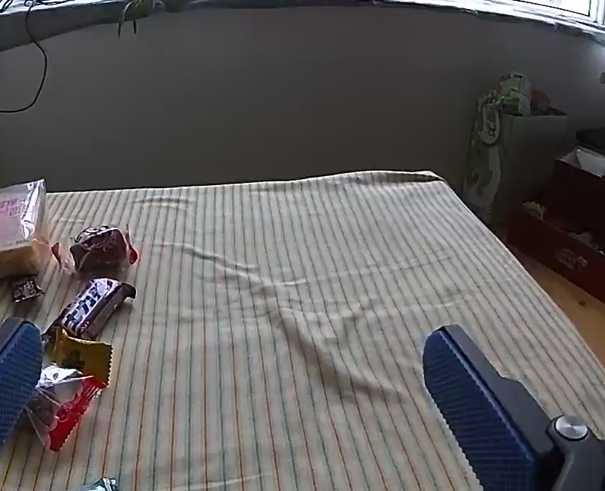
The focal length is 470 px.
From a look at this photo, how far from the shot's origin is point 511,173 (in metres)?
0.900

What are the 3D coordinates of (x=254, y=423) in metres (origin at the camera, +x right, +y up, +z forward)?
(-0.025, -0.104, 0.259)

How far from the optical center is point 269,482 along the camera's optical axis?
228 mm

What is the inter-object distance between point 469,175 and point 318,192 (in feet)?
2.007

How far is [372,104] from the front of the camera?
89.0cm

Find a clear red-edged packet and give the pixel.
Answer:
(64, 401)

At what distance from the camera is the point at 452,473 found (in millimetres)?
235

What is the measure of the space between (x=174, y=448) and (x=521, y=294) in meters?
0.290

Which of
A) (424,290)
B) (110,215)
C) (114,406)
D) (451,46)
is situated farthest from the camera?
(451,46)

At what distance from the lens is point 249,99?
0.838m

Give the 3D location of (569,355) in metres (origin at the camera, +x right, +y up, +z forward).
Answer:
(0.200, -0.085, 0.301)

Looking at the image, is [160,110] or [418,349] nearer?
[418,349]

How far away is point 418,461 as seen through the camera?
0.243 metres

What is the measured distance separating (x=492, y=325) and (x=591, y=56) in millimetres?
970

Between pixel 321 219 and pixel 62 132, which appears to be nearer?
pixel 321 219

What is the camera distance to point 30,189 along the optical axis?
1.280ft

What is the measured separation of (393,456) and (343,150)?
752mm

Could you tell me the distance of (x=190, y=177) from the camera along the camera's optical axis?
0.894 m

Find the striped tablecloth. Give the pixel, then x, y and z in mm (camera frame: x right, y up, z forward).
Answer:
(303, 322), at (2, -54, 330)
